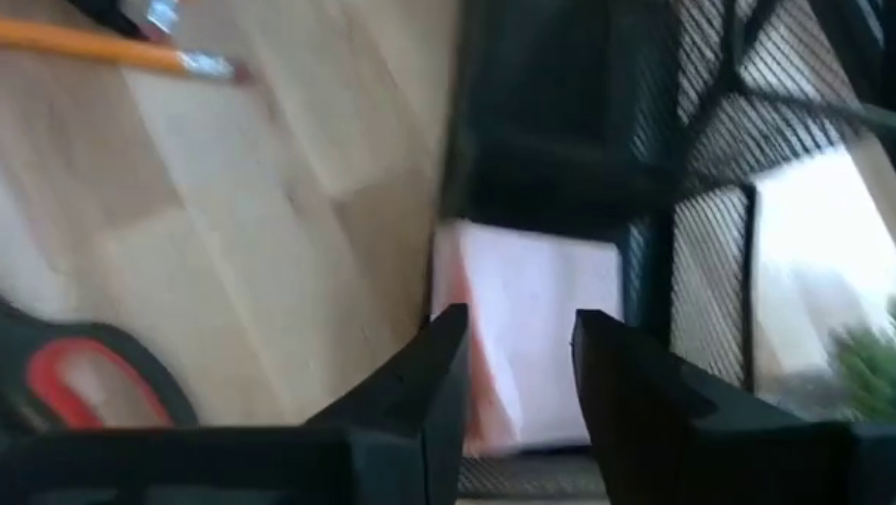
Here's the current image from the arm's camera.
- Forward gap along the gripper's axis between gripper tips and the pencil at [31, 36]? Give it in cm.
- That'd be 7.2 centimeters.
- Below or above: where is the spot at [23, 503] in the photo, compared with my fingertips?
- In the photo, the spot at [23, 503] is below the fingertips.
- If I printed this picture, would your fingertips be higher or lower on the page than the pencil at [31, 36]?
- The fingertips are lower in the picture.
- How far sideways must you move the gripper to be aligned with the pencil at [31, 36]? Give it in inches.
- Roughly 6.2 inches left.
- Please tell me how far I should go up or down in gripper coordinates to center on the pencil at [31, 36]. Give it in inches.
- Move the gripper 2.5 inches up.
